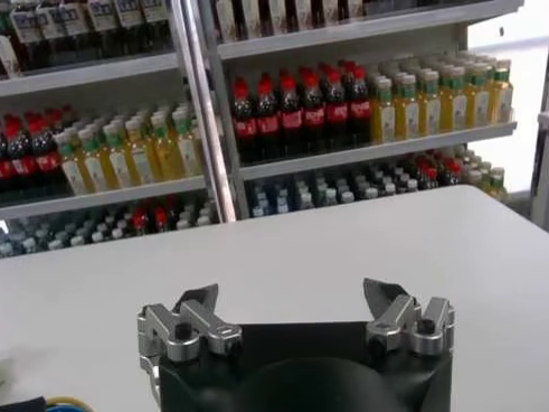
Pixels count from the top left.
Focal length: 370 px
- front-most of the surface at (17, 125), the surface at (540, 73): surface at (17, 125)
- depth of the surface at (219, 185) (inches): 41.2
- camera range to the surface at (442, 16) (inches): 40.6
- relative depth the surface at (6, 233) wrt the surface at (45, 49) (inches): 12.4
